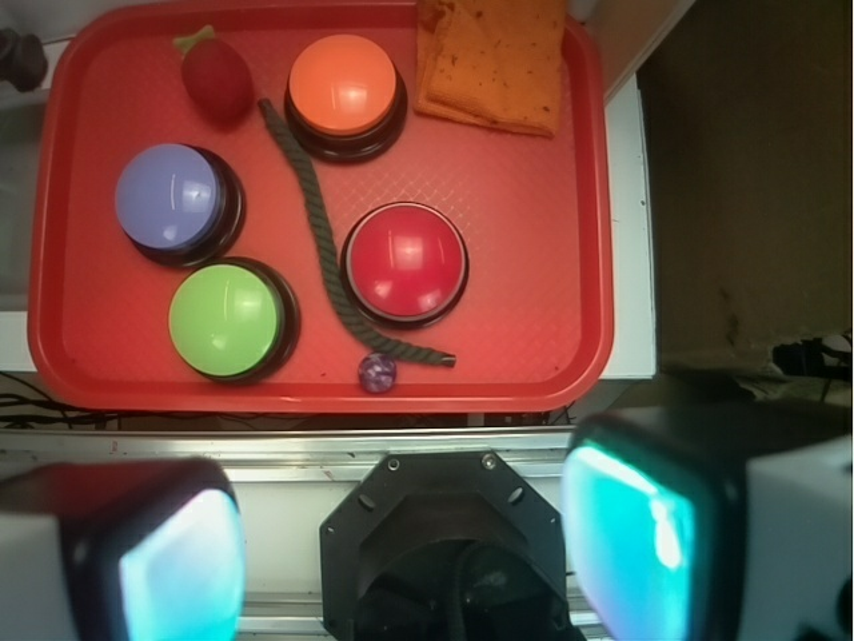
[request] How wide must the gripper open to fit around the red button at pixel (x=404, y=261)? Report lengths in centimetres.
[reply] That'd be about 8.0 cm.
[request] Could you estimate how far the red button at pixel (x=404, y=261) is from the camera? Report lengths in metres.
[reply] I'd say 0.277 m.
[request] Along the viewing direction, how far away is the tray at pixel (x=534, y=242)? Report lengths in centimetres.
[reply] Roughly 31.0 cm from the viewpoint.
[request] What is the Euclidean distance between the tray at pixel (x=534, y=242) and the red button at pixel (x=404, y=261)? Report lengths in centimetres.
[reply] Straight line: 9.9 cm.
